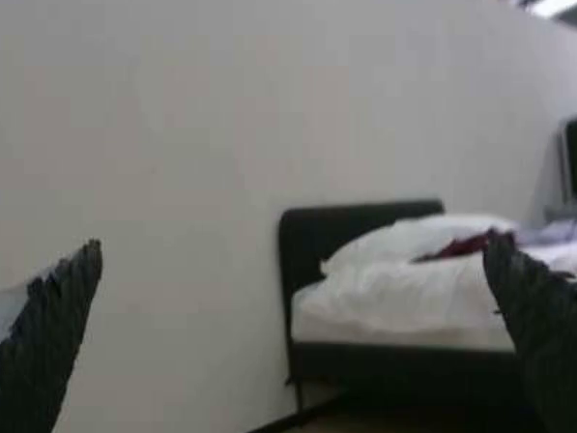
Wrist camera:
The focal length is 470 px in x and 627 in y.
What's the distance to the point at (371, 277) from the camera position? 194 centimetres
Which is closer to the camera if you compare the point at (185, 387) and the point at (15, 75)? the point at (15, 75)
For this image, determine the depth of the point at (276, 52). 244 centimetres
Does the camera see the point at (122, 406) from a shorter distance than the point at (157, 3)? yes
